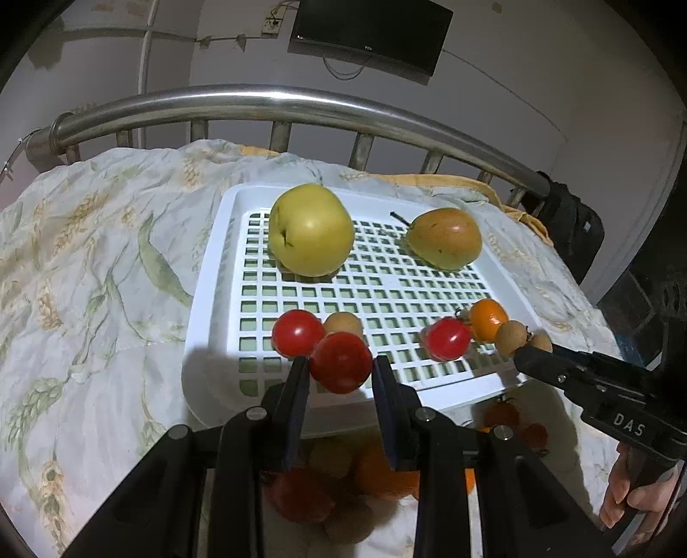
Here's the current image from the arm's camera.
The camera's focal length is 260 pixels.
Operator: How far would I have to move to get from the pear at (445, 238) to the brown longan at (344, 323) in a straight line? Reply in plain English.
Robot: Roughly 5.7 in in a straight line.
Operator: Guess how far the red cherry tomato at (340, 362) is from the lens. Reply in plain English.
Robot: The camera is 4.3 in from the red cherry tomato at (340, 362).
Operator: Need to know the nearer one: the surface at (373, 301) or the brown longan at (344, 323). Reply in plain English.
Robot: The brown longan at (344, 323) sits closer.
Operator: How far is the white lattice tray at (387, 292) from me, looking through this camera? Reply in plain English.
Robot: It's roughly 9.1 in from the lens.
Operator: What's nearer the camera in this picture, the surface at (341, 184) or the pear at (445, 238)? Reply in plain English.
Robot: Should be the pear at (445, 238).
